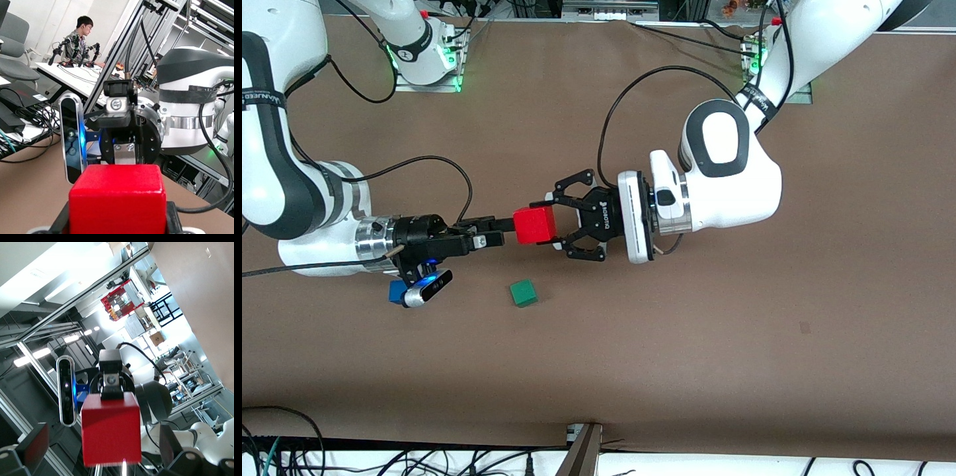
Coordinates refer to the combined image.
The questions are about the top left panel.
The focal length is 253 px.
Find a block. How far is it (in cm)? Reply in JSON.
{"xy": [117, 220], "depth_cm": 12.9}
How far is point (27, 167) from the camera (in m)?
0.83
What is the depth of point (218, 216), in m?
1.26
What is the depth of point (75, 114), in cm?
29.4
